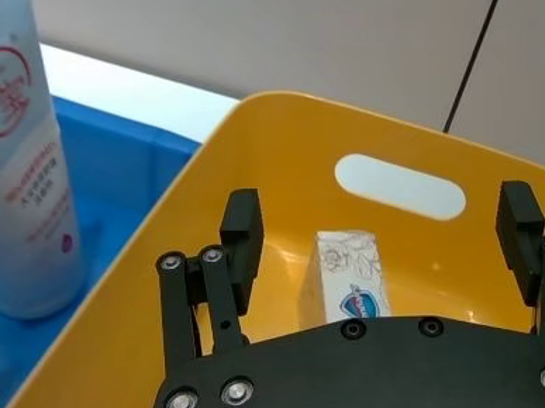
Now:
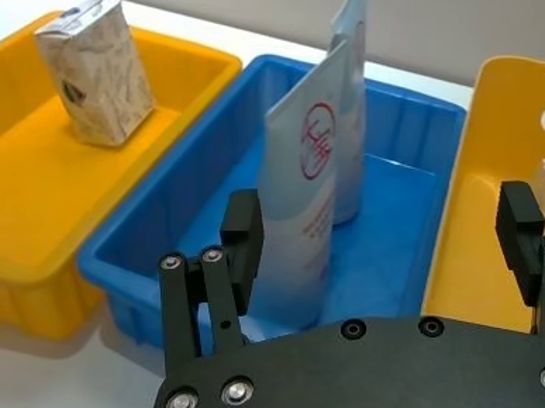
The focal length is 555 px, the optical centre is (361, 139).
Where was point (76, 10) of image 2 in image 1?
out of view
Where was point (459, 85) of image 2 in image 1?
hidden
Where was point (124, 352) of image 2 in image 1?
out of view
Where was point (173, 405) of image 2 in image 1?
on the gripper
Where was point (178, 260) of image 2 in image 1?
on the gripper
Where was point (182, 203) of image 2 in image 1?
out of view
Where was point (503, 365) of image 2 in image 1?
on the gripper
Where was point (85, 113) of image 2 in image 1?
out of view
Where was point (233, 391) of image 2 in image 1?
on the gripper
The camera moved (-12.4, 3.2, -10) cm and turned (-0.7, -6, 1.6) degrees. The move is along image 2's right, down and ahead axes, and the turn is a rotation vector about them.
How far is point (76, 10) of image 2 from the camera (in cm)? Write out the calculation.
In image 1: out of view, so can't triangulate
Depth ≈ 39.2 cm
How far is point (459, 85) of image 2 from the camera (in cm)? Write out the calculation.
In image 1: hidden, so can't triangulate
Depth ≈ 63.0 cm
